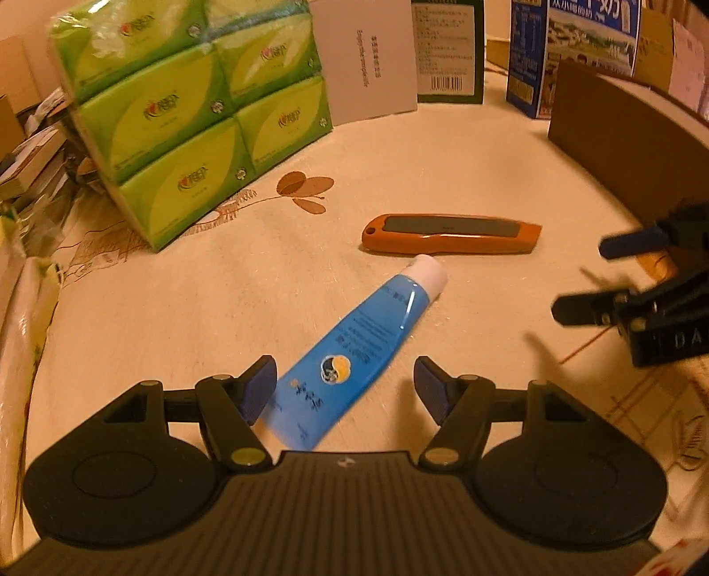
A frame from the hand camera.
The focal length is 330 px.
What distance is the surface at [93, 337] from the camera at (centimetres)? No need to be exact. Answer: Depth: 22 centimetres.
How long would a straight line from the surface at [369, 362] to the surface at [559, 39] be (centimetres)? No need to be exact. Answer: 49 centimetres or so.
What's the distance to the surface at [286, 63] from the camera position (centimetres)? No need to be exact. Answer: Maybe 30 centimetres.
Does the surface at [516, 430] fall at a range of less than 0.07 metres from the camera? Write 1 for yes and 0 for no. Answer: 0
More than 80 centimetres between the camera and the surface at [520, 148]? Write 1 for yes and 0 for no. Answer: 0
